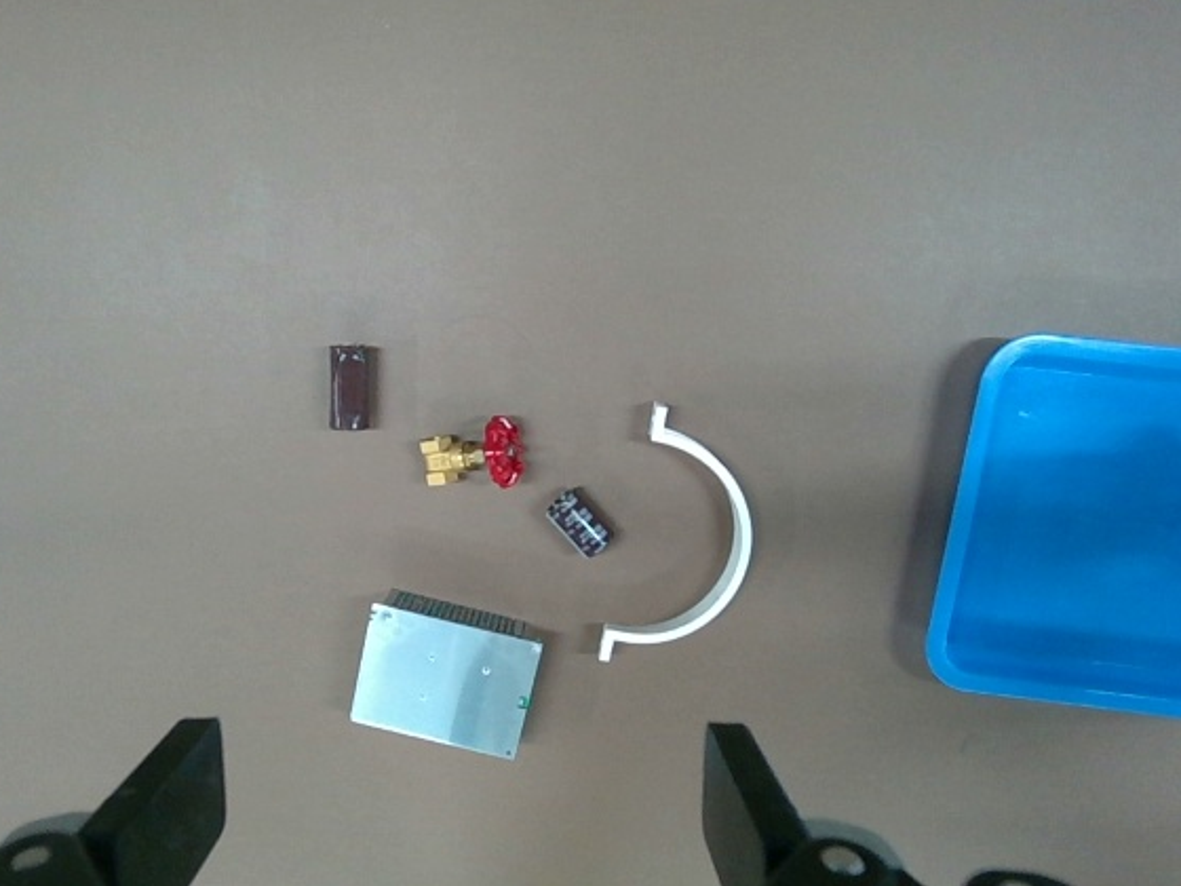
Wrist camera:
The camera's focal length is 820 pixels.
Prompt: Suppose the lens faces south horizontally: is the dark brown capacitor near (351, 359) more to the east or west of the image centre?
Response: east

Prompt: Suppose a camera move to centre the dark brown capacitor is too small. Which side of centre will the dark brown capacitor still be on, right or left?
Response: left

